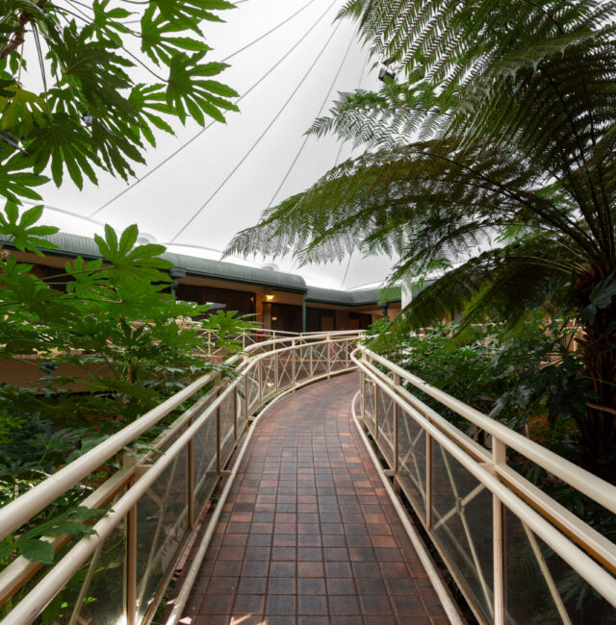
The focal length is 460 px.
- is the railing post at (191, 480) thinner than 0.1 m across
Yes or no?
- Yes.
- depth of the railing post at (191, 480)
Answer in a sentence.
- I'd estimate 3.11 m.
